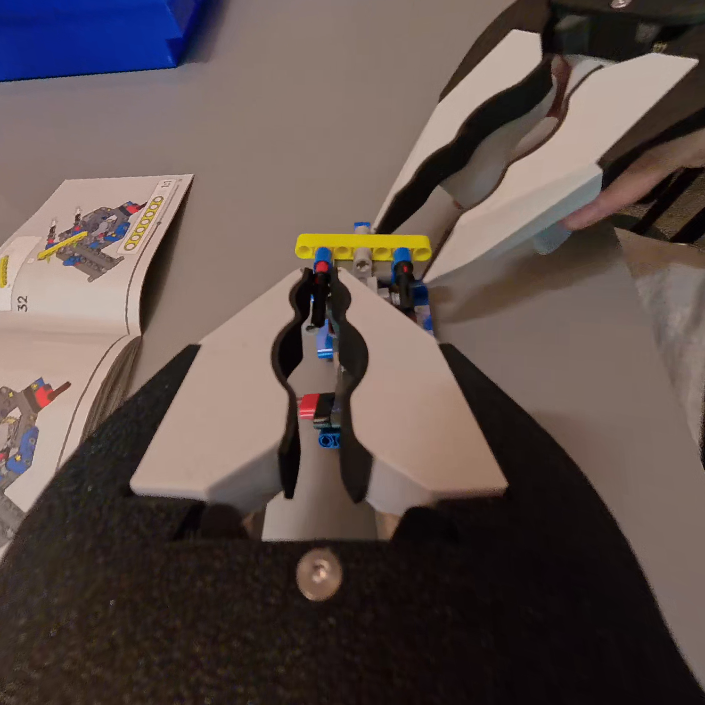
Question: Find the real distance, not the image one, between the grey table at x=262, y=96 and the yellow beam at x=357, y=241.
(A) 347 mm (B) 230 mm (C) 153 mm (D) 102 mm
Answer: (B) 230 mm

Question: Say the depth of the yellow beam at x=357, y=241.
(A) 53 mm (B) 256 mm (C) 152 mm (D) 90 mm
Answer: (C) 152 mm

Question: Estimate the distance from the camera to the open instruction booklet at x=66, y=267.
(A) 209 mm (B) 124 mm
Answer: (A) 209 mm

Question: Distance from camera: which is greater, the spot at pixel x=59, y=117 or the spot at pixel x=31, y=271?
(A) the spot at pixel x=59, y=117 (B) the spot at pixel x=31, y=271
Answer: (A) the spot at pixel x=59, y=117

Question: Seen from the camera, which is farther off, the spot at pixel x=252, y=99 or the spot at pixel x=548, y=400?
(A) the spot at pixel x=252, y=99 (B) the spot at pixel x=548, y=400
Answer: (A) the spot at pixel x=252, y=99

